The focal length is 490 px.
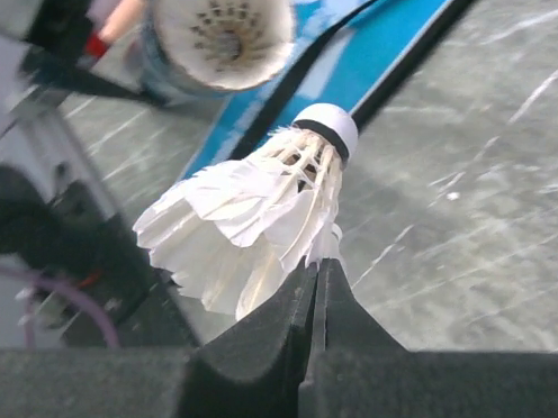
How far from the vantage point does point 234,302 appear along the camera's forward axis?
0.533 ft

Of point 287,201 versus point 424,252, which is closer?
point 287,201

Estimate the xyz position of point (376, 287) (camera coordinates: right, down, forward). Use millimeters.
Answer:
(82, 65, 403)

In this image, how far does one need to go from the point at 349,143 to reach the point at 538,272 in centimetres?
24.2

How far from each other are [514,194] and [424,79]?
14.1 cm

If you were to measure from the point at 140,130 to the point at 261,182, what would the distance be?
1.616 feet

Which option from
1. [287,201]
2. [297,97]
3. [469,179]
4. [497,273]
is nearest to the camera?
[287,201]

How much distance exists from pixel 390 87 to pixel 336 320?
1.287 feet

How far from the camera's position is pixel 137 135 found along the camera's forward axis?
0.614 meters

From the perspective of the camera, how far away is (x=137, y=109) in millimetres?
629

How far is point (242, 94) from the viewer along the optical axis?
52.8 cm

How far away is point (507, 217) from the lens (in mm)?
365

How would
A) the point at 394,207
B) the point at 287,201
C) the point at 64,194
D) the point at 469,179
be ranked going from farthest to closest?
the point at 64,194
the point at 394,207
the point at 469,179
the point at 287,201

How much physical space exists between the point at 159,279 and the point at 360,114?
26.6 centimetres

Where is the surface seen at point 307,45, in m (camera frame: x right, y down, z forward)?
(0.030, -0.169, 0.502)

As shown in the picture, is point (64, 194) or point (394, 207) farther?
point (64, 194)

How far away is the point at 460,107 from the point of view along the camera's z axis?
413 millimetres

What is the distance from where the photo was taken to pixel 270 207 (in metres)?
0.153

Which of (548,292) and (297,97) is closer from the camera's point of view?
(548,292)

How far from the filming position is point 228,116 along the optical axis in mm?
529

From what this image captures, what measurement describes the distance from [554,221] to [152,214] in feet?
1.028

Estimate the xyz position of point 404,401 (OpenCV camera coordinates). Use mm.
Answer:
(8, 12, 31)

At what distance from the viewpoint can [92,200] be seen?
1.959 ft
